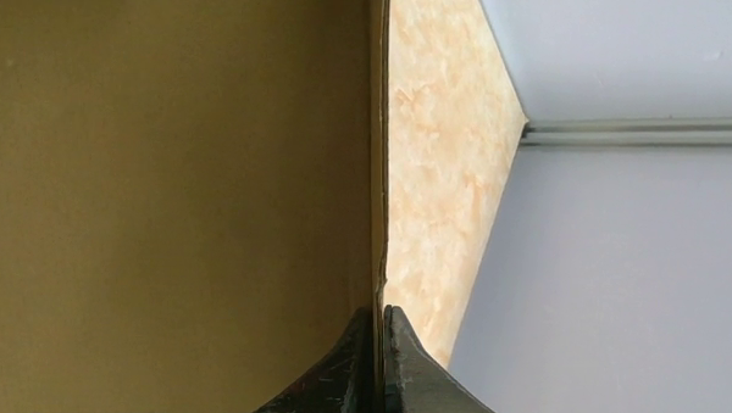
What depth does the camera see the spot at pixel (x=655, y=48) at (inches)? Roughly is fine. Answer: 22 inches.
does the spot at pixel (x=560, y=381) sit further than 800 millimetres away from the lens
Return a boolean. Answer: False
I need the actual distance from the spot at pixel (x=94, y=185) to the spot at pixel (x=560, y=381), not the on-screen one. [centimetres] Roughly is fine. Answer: 52 centimetres.
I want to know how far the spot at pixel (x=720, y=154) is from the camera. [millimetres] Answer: 604 millimetres.
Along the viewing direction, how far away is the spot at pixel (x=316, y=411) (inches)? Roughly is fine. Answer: 3 inches.
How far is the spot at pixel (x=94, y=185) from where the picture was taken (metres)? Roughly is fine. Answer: 0.17 metres.
